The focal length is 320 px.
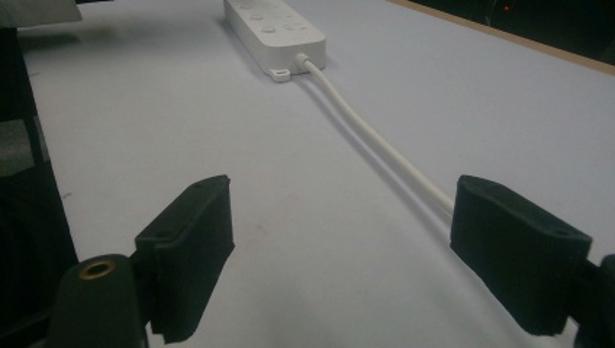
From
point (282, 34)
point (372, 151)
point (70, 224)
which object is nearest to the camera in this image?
point (70, 224)

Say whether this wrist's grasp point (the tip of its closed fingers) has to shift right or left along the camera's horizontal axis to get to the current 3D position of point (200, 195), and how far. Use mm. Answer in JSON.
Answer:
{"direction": "left", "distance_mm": 36}

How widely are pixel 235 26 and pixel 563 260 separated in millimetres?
391

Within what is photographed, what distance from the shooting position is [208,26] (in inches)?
15.92

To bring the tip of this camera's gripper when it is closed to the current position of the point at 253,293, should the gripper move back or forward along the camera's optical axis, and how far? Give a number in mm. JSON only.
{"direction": "forward", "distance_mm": 39}

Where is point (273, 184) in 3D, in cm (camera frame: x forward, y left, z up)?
(20.5, 2.2, -0.7)

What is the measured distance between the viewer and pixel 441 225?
186 mm

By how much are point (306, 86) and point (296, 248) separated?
0.591 ft

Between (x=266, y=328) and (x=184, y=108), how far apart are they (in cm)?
19.6

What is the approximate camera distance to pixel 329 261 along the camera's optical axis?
0.545 feet

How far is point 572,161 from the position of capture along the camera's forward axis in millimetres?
236

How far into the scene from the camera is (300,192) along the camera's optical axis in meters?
0.202

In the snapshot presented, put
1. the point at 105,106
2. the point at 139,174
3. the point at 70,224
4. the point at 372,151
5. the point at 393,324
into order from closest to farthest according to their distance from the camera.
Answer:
the point at 393,324 < the point at 70,224 < the point at 139,174 < the point at 372,151 < the point at 105,106

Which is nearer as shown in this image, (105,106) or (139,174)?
(139,174)

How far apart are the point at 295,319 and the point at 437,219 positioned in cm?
10.4

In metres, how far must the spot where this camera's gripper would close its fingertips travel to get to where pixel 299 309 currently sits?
0.068

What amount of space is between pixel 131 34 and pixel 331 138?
0.987ft

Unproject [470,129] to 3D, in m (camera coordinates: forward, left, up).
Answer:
(0.260, -0.136, 0.036)

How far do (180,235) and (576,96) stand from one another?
15.60 inches

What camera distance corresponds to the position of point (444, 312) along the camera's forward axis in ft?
0.489

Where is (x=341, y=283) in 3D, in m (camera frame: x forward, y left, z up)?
(0.158, -0.017, -0.055)

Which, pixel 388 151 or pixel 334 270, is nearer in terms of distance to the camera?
pixel 334 270

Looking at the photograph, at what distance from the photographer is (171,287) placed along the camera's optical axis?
63 millimetres

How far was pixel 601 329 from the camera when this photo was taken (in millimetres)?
60

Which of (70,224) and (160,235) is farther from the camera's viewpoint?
(70,224)

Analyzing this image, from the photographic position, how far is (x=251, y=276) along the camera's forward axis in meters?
0.158

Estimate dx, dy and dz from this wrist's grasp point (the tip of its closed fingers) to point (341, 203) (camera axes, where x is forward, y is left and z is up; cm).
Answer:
(8.3, -1.3, -1.2)
